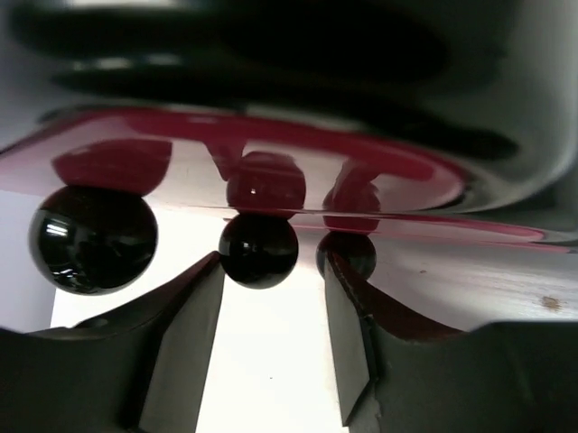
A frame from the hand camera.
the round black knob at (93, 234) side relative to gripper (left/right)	Left.
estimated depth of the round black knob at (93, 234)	0.083 m.
